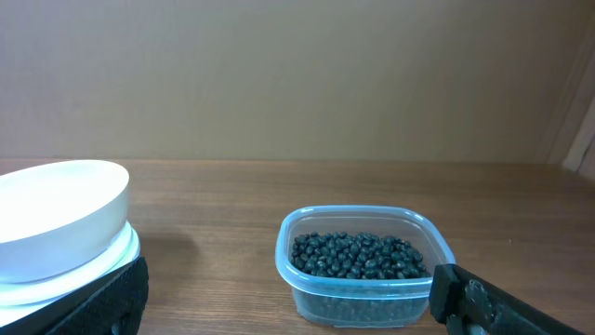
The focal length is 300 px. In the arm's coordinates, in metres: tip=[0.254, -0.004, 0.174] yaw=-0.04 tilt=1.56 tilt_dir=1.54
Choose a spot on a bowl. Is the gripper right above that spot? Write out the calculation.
Bowl: at (65, 196)
Where the gripper would land: below the picture
Gap right in the picture ≈ -0.296 m
Gap up in the picture ≈ 0.255 m
Picture right, in the arm's axes = (cos(yaw), sin(yaw)) = (cos(-0.04), sin(-0.04)) = (0.999, -0.040)
Picture up, in the arm's axes = (-sin(yaw), cos(yaw)) = (0.040, 0.999)
Move = gap right · picture right + gap up · picture up = -0.296 · (0.999, -0.040) + 0.255 · (0.040, 0.999) = (-0.286, 0.267) m
Goal = tip + move = (0.254, -0.004) + (-0.286, 0.267) = (-0.032, 0.263) m
Length of the move = √((-0.286)² + 0.267²) = 0.391 m
Lined up (within 0.02 m)? 0.391 ≥ 0.02, so no
